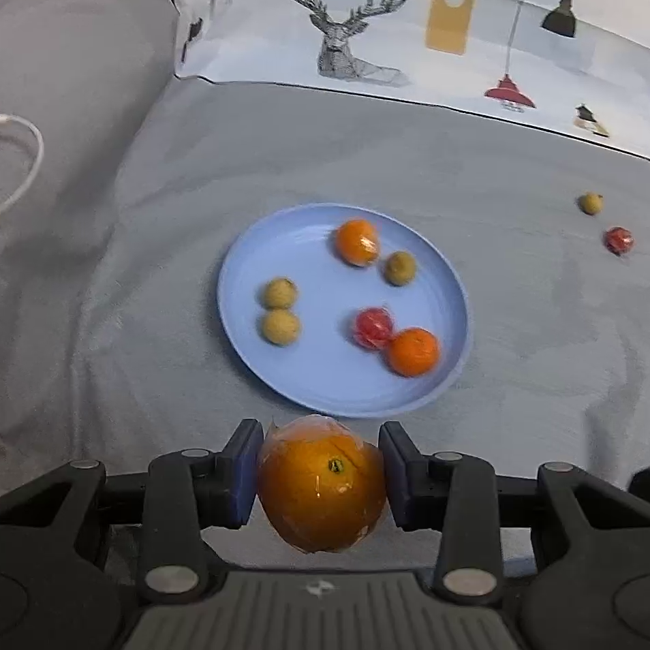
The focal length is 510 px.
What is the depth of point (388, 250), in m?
0.443
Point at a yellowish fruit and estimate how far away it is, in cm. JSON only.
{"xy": [279, 326], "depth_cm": 36.9}
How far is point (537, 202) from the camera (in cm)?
53.4
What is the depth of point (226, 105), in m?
0.550
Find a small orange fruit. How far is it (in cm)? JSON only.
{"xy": [412, 351], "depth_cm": 36.9}
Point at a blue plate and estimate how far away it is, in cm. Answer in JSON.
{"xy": [325, 373], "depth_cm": 37.3}
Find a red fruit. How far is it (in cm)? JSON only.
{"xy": [374, 320], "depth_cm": 37.9}
